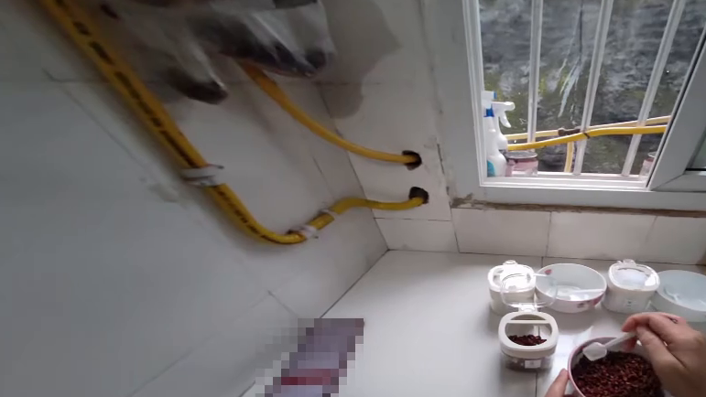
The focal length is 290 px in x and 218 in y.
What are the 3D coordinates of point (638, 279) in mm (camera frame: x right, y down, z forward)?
(378, 140, 279)

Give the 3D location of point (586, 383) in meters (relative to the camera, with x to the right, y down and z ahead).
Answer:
(0.234, 0.280, 0.216)

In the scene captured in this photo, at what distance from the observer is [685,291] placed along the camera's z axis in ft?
0.92

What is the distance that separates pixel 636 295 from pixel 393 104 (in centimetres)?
54.1

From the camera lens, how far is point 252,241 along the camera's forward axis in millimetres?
455

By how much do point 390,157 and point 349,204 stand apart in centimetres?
13.0

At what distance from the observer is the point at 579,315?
0.34 metres

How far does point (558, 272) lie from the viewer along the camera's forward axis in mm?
398

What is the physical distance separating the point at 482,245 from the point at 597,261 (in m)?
0.28

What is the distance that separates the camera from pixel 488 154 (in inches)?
22.86

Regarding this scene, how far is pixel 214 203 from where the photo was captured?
423mm

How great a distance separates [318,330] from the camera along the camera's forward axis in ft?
1.65

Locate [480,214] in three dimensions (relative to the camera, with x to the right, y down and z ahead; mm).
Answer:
(218, 25, 546)

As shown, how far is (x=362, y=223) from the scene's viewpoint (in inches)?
24.86

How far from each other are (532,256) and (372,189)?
36.8cm

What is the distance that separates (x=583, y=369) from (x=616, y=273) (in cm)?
19.5

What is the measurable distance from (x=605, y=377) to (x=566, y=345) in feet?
0.32

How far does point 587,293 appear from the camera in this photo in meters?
0.36
